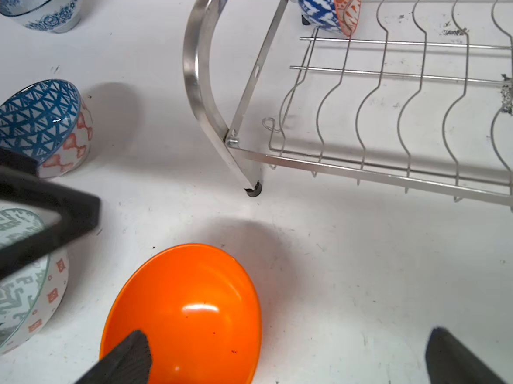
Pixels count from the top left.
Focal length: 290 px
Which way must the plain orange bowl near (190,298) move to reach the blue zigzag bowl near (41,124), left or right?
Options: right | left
left
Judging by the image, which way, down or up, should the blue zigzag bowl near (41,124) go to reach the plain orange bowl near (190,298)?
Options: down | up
down
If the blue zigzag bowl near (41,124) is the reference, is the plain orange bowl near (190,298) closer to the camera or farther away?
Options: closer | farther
closer
